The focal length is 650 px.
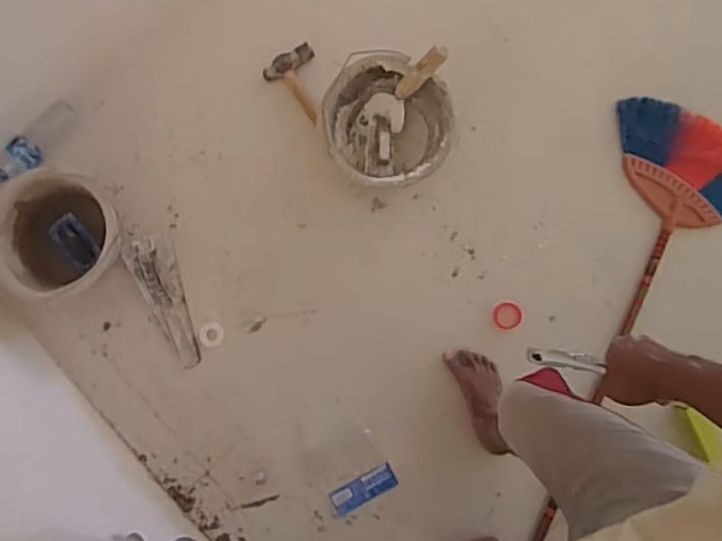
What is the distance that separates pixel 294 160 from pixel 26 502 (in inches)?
31.91

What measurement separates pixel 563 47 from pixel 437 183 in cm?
39.0

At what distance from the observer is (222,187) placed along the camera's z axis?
1.40 meters

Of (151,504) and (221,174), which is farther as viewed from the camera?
(221,174)

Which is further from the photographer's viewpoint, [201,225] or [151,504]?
[201,225]

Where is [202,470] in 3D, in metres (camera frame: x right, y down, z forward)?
(-0.331, 0.416, 1.355)

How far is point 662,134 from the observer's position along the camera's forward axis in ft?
4.49

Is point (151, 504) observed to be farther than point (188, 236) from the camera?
No

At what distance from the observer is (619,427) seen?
745 mm

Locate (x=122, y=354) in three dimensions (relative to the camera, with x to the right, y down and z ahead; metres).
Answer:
(-0.515, 0.180, 1.398)

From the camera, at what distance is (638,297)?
1340mm

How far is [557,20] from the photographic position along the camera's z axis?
141.2cm

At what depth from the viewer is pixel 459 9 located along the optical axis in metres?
1.45

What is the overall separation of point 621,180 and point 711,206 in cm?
19.2

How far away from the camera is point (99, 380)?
1.39 meters

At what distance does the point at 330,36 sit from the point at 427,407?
2.684 ft

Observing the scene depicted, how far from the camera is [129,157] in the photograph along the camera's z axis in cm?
139.9

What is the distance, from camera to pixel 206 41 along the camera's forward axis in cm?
134.4

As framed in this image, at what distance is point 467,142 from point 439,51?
25.1 centimetres

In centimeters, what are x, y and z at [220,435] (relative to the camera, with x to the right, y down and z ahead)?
(-29.6, 34.6, 136.6)

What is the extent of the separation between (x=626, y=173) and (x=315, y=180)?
65.2 cm
